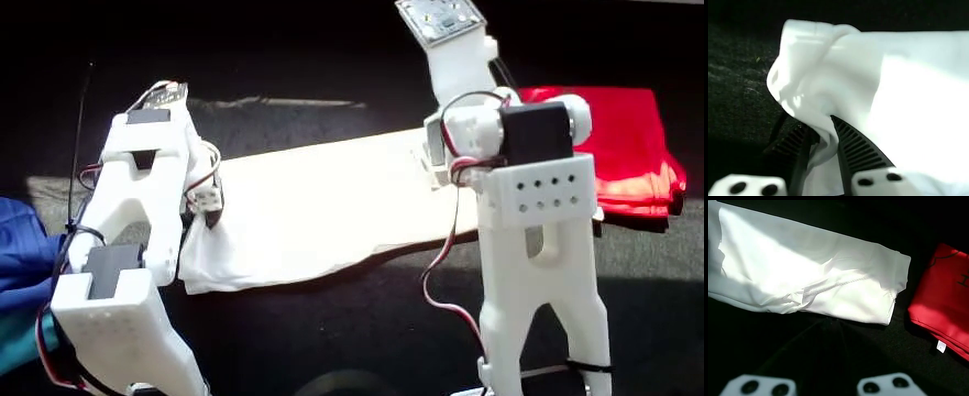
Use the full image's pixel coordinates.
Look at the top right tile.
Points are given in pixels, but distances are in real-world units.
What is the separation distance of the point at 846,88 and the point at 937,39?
7.8 cm

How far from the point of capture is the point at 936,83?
0.149m

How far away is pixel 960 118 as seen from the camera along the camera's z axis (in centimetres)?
15.6

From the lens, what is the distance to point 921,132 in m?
0.159

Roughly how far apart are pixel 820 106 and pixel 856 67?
0.041 m

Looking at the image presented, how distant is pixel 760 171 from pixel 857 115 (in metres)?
0.090

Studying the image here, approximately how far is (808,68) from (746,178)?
8.5cm

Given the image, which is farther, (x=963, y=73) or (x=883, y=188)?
(x=963, y=73)

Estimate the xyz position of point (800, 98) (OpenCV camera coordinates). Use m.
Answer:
(-0.026, 0.002, 0.144)

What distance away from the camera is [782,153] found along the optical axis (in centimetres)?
9.4

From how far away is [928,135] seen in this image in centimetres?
16.0

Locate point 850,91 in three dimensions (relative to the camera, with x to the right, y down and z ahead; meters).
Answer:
(0.013, -0.003, 0.149)

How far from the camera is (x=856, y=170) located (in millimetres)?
84

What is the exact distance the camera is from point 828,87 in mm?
146

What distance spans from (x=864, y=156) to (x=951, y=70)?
106 millimetres

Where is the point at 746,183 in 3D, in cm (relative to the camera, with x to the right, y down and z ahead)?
(-3.4, 3.5, 7.3)

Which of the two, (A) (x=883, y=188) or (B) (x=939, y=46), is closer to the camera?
(A) (x=883, y=188)

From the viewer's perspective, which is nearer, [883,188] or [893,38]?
[883,188]

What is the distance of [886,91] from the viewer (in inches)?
5.93

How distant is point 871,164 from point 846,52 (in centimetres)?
8.3

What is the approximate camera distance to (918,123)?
15.7 centimetres
